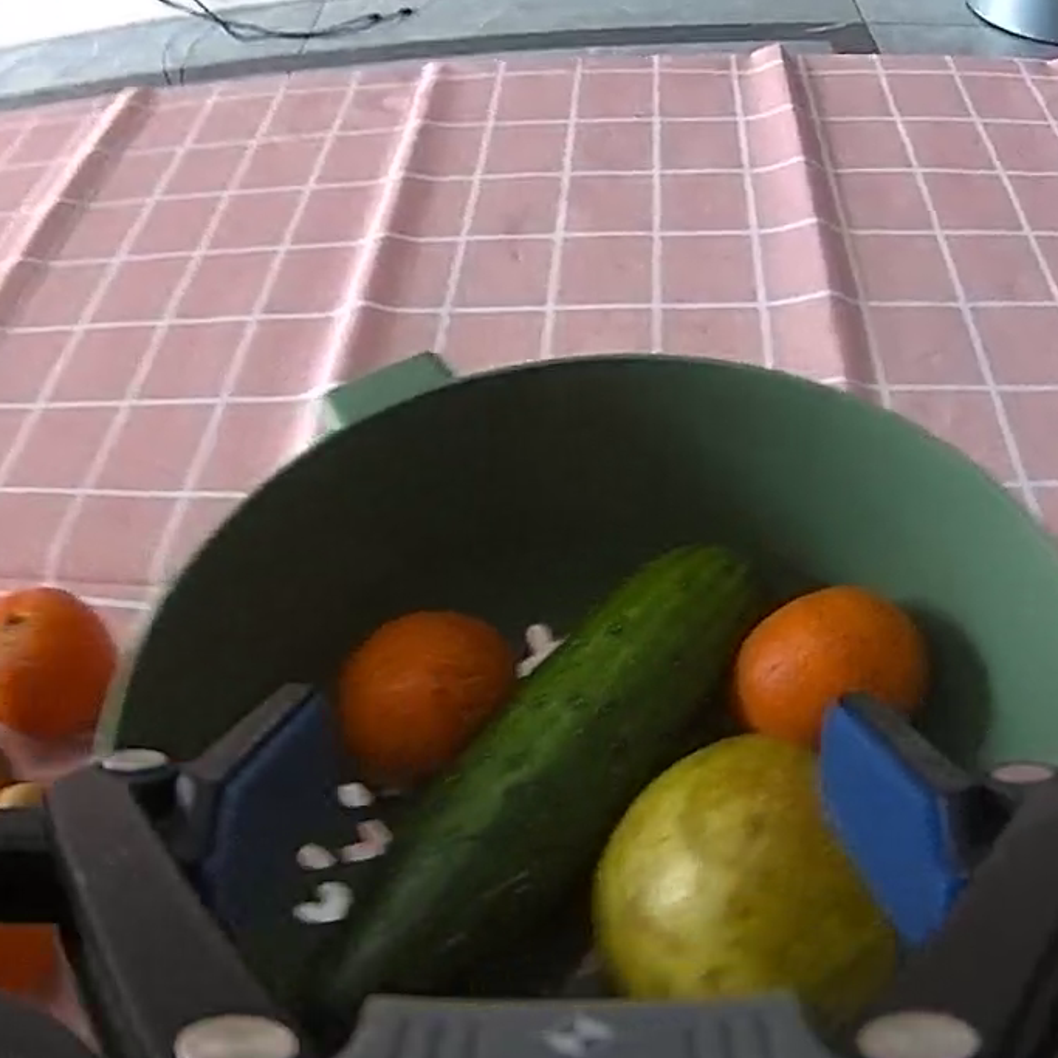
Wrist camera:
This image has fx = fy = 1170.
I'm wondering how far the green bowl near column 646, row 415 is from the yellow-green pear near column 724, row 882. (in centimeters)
11.8 centimeters.

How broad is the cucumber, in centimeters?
3.5 centimeters.

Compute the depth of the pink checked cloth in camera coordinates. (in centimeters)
47.3 centimeters.

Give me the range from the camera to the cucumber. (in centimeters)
23.7 centimeters.

